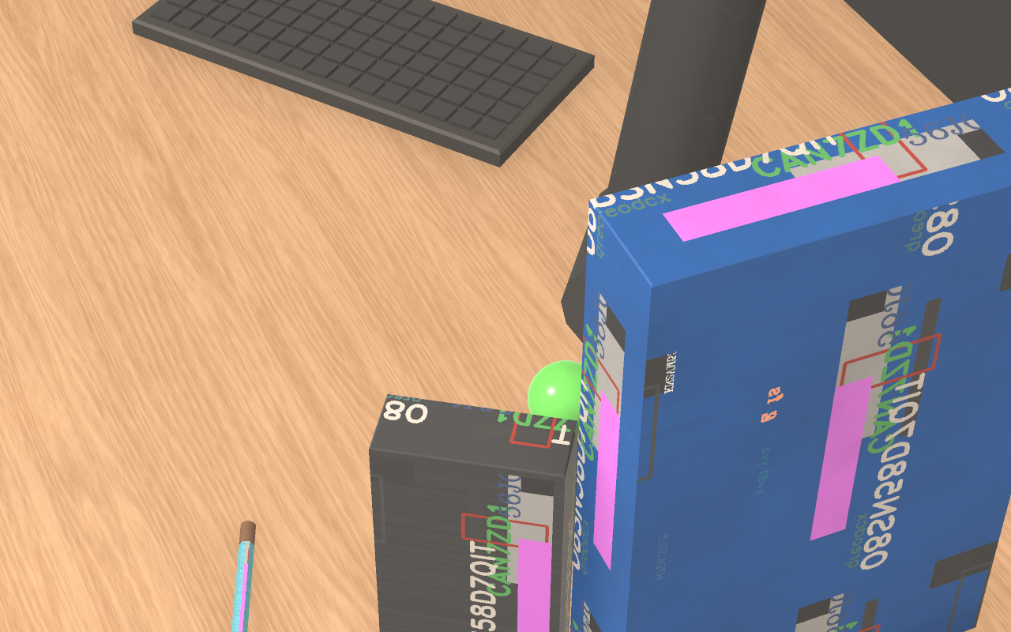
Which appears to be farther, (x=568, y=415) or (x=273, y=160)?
(x=273, y=160)

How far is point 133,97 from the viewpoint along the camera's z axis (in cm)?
134.8

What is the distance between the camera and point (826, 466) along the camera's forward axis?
0.871 m

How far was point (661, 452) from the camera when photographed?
2.683 feet

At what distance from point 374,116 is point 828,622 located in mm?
524

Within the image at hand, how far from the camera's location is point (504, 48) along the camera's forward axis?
1.364 m

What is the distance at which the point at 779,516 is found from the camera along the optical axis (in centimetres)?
88.1

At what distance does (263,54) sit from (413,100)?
0.386 ft

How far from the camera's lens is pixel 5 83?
136.0 cm

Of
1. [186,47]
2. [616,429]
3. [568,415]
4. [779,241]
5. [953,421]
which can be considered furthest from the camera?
[186,47]

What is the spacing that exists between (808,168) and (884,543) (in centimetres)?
21.6

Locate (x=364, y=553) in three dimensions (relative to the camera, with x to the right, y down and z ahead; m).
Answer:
(-0.075, 0.126, 1.050)

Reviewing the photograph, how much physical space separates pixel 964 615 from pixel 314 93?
22.86 inches

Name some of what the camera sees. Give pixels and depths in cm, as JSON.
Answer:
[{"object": "keyboard", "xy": [386, 63], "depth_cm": 135.0}]

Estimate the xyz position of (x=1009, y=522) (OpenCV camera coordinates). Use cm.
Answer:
(27.2, 11.2, 106.8)

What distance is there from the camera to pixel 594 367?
2.745 feet

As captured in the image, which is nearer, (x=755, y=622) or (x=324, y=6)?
(x=755, y=622)

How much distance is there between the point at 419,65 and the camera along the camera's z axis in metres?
1.349
